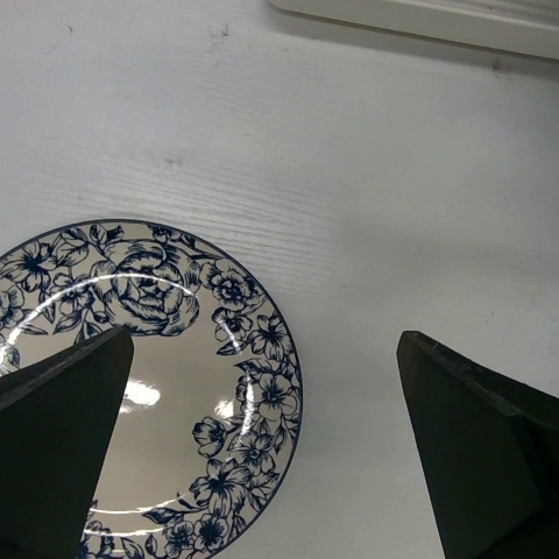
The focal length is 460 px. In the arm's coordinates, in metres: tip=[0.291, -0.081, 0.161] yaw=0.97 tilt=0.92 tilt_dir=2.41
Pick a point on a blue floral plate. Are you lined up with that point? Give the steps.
Blue floral plate: at (207, 431)
Where the gripper would land if it went straight down: (239, 318)
Gap right in the picture ≈ -0.018 m
Gap up in the picture ≈ -0.071 m
Picture right, in the arm's axes = (cos(yaw), sin(yaw)) = (cos(0.97), sin(0.97)) = (0.565, 0.825)
Picture up, in the arm's axes = (-sin(yaw), cos(yaw)) = (-0.825, 0.565)
Move = gap right × picture right + gap up × picture up = -0.018 × (0.565, 0.825) + (-0.071) × (-0.825, 0.565) = (0.048, -0.055) m
Target = tip + move = (0.291, -0.081) + (0.048, -0.055) = (0.339, -0.136) m
Distance to move = √(0.048² + (-0.055)²) = 0.073 m
Lined up (within 0.02 m)? 0.073 ≥ 0.02, so no
